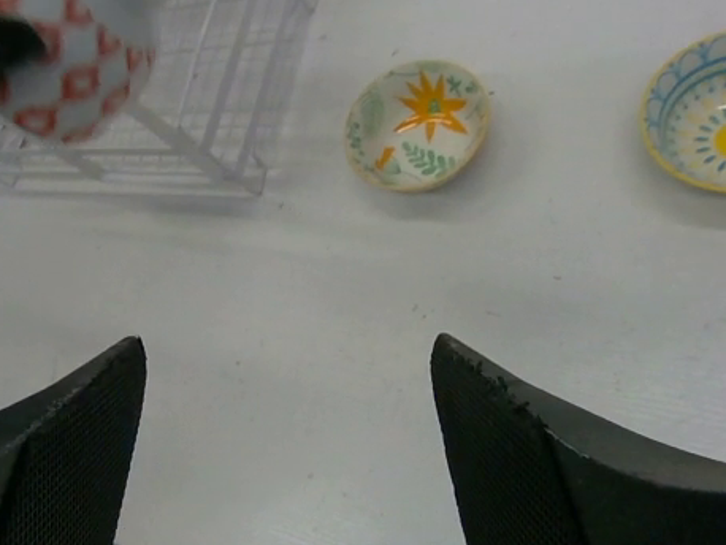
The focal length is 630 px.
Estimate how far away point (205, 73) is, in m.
0.718
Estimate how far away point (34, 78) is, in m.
0.210
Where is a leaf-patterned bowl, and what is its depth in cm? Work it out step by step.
Location: (417, 122)
Opposite edges: (364, 178), (469, 72)
Span in pixels = √((469 - 364)² + (178 - 72)²) = 149 px
Real span ≈ 11.8 cm
Distance = focal length × real span / span in pixels = 630 × 11.8 / 149 = 49.9 cm
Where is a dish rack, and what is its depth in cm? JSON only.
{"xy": [195, 83], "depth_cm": 71.9}
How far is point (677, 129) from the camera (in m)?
0.448
